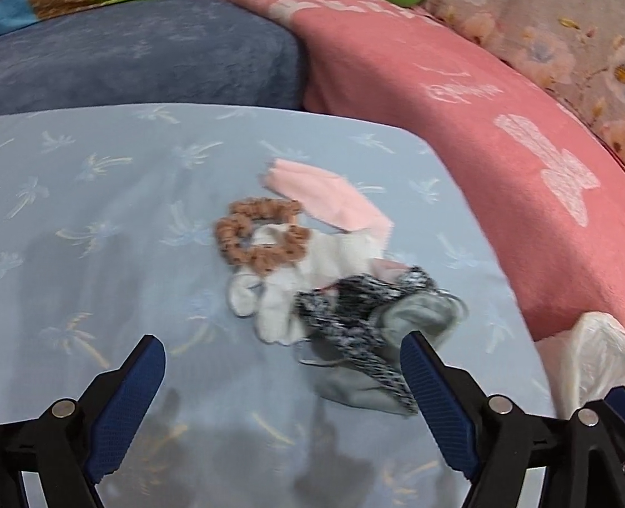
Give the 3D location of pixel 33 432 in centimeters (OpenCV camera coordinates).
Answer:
(-7.0, 4.8, 5.7)

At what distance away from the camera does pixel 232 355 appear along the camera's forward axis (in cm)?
21.1

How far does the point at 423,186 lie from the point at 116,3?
0.82 meters

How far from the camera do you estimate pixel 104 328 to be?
0.19 metres

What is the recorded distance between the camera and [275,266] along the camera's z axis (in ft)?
0.80

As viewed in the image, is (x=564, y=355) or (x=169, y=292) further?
(x=564, y=355)

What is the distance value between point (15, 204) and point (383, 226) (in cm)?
34.6

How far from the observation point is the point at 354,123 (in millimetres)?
415

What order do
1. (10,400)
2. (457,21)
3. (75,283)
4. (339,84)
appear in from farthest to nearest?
(457,21)
(339,84)
(75,283)
(10,400)

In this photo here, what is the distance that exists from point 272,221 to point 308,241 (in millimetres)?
36

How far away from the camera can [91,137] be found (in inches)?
11.33

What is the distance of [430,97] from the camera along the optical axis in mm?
451

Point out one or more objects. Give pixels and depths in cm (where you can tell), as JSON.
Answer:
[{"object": "grey pouch", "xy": [409, 325]}, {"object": "black-and-white patterned band", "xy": [347, 318]}, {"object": "pink cloth", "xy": [325, 200], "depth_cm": 30.1}, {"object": "dark blue cushion", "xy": [121, 58], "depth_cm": 41.2}, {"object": "light blue cushion", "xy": [53, 269], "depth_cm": 20.2}, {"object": "brown scrunchie", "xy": [256, 239], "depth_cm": 25.6}]

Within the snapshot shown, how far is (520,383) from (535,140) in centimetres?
43.4

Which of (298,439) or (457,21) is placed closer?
(298,439)

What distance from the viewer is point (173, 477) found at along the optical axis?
15.5 centimetres

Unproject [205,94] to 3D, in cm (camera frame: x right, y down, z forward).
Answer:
(-18.8, -28.6, 54.1)

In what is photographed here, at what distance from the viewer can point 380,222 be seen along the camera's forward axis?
31.2cm
